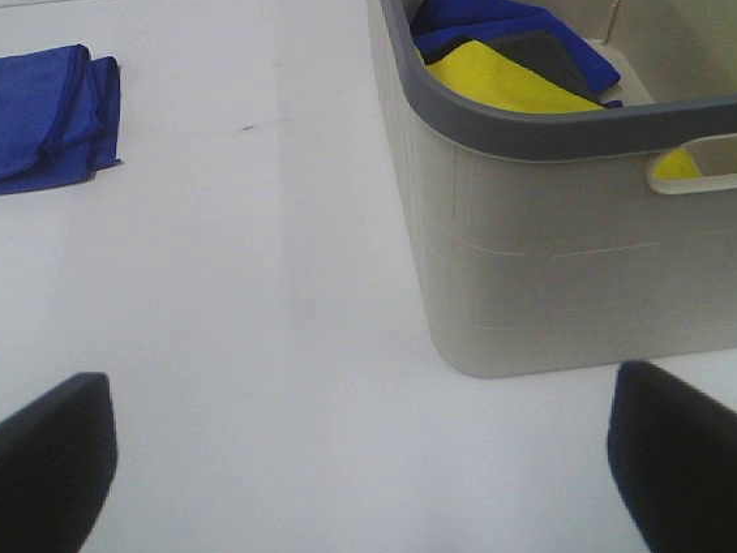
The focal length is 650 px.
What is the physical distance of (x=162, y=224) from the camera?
1.572 ft

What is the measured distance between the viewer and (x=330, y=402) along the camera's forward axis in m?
0.392

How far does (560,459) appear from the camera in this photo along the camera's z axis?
0.367 m

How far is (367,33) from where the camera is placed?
0.613 m

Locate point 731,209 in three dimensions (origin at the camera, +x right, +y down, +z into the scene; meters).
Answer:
(0.144, -0.027, 0.264)

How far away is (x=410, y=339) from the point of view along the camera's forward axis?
1.359ft

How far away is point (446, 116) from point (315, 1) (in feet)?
1.590

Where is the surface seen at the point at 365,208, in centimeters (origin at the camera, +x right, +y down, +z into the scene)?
(-0.2, -5.1, 48.2)

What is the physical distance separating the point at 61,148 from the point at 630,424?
0.509 metres

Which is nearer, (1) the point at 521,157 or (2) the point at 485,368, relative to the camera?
(1) the point at 521,157

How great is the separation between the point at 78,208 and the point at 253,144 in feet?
0.466

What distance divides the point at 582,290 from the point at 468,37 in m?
0.276

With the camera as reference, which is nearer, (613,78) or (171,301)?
(171,301)

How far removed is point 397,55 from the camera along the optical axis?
25.2 cm

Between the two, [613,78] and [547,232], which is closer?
[547,232]

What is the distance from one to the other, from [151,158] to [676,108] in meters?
0.416

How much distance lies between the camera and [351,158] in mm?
512

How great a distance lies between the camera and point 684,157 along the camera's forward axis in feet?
1.414

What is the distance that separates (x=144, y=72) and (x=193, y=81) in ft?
0.166

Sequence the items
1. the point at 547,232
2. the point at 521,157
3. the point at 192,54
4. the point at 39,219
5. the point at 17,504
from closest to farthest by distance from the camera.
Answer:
the point at 17,504 < the point at 521,157 < the point at 547,232 < the point at 39,219 < the point at 192,54

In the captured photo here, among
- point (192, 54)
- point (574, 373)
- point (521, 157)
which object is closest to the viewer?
point (521, 157)

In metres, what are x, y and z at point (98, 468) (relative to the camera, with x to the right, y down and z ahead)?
(-0.046, 0.033, 0.113)

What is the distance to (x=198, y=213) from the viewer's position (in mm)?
485
